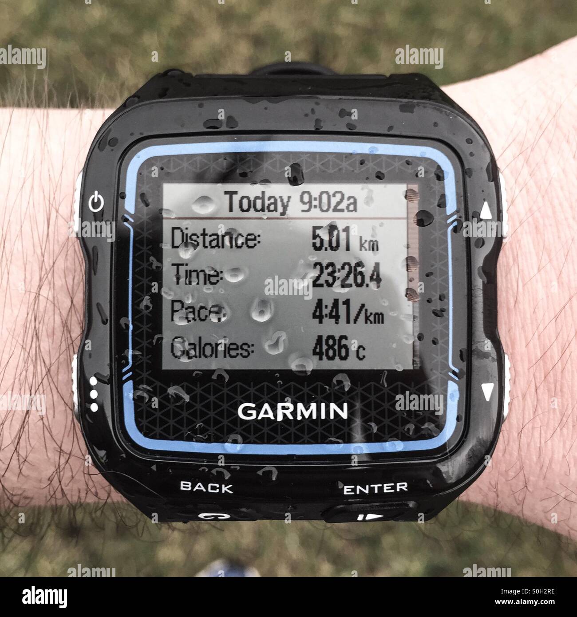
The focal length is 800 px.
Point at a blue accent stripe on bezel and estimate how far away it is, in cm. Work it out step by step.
Position in the image: (287, 147)
Edges: (287, 142), (287, 452)
Span in the image = 452 - 142 = 310 px
True span ~ 3.5 cm
Distance = focal length * true span / span in the image = 800 * 3.5 / 310 = 9.0 cm
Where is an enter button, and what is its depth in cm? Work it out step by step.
Position in the image: (372, 512)
Edges: (322, 515), (416, 510)
Span in the image = sqrt((416 - 322)**2 + (515 - 510)**2) = 94 px
True span ~ 1.1 cm
Distance = focal length * true span / span in the image = 800 * 1.1 / 94 = 9.4 cm
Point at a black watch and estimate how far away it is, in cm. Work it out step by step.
Position in the image: (292, 297)
Edges: (289, 66), (292, 516)
Span in the image = sqrt((292 - 289)**2 + (516 - 66)**2) = 450 px
True span ~ 5.1 cm
Distance = focal length * true span / span in the image = 800 * 5.1 / 450 = 9.1 cm
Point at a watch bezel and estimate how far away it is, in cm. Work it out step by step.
Position in the image: (294, 123)
Edges: (84, 237), (494, 324)
Span in the image = sqrt((494 - 84)**2 + (324 - 237)**2) = 419 px
True span ~ 4.7 cm
Distance = focal length * true span / span in the image = 800 * 4.7 / 419 = 9.0 cm
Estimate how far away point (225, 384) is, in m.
0.090
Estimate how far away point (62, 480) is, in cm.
10.8
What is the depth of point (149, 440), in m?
0.091
